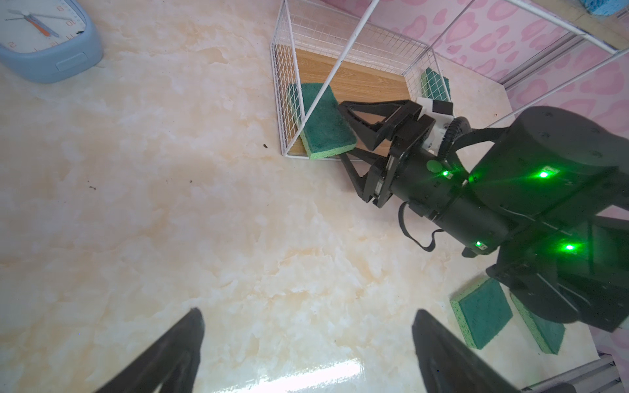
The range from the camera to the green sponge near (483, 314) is 367 mm.
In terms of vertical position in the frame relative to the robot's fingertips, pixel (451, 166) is further up.
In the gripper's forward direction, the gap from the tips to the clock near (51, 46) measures 197 mm.
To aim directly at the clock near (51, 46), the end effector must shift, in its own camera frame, up.
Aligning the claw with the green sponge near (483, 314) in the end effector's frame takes 293 mm to the right and 244 mm down.
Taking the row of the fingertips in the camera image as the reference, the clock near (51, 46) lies above it.
